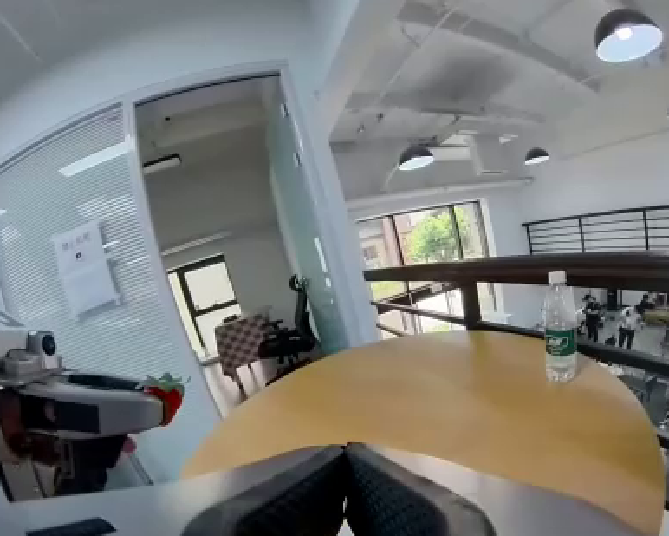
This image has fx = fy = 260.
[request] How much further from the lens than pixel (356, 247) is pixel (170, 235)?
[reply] ~221 cm.
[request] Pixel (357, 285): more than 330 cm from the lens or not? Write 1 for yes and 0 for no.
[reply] 0
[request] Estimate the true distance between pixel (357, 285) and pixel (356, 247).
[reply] ~22 cm.
